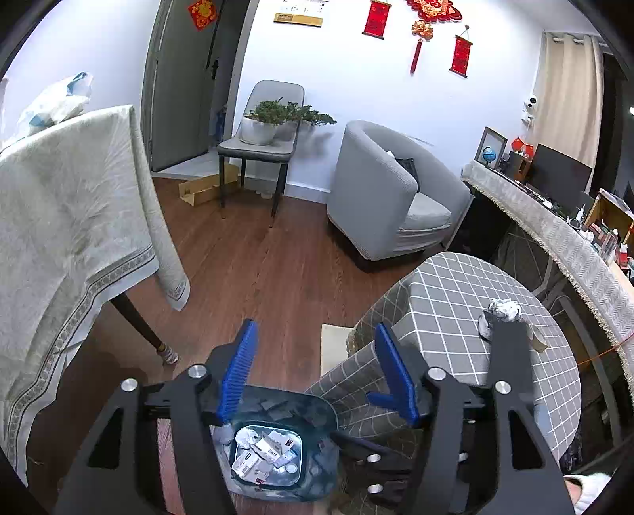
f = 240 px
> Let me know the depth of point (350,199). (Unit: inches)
46.1 in
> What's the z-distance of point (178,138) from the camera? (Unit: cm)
186.5 cm
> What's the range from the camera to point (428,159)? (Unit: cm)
132.2 cm
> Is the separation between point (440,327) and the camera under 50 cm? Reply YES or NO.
YES
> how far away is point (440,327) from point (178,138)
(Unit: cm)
251.6 cm
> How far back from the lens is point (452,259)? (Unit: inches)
17.8 in
